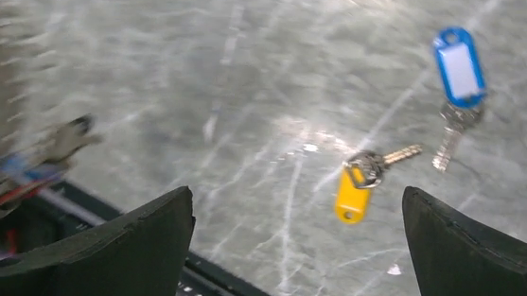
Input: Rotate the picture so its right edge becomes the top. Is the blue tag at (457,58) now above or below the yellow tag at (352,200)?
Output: Above
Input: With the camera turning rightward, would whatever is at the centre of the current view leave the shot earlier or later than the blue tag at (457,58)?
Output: Earlier
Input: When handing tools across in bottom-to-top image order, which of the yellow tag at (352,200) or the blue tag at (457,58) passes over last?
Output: The blue tag
